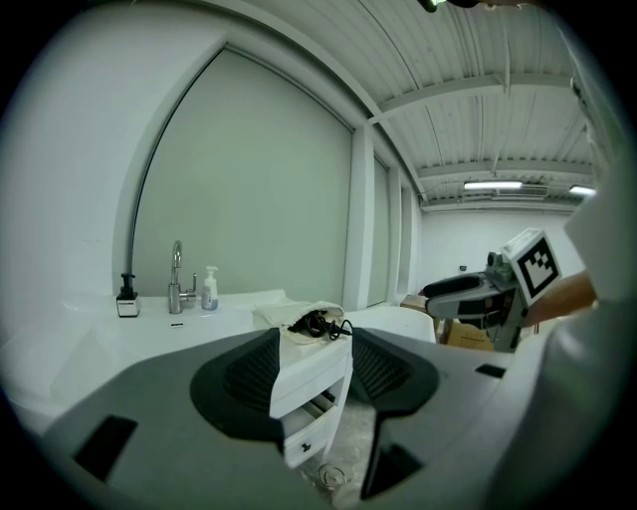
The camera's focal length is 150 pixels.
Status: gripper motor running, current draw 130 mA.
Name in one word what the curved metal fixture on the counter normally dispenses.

Water

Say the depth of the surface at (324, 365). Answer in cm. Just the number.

33.1

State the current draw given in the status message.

130 mA

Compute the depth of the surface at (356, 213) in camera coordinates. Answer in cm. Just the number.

147.2

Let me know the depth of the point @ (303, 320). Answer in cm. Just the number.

46.5

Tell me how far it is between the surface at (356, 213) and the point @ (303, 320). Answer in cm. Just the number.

126.6

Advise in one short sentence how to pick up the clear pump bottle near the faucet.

Grip it gently around the body and keep it upright without pressing the pump.

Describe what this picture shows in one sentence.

A fisheye view from a gripper shows a white counter with a metal faucet and two pump bottles, a small white drawer unit with a dark corded item on top, and another gripper bearing a black-and-white marker on the right.

